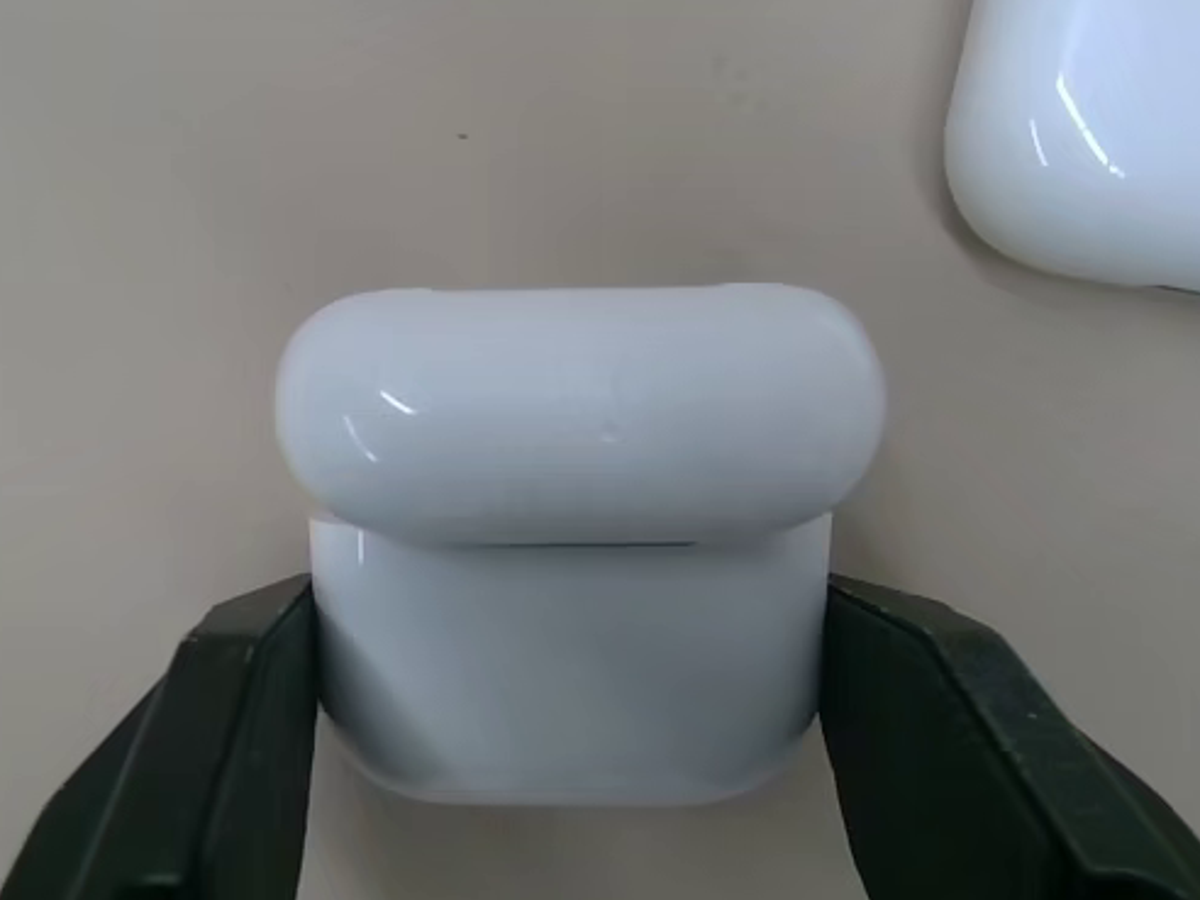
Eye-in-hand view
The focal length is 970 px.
Can I get the width of the white case seen at (571, 559)? Answer in a sentence. Not visible? Then just say "skip".

To fit around the white case seen at (571, 559), the fingers should spread 4.6 cm.

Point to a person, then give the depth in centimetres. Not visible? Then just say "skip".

skip

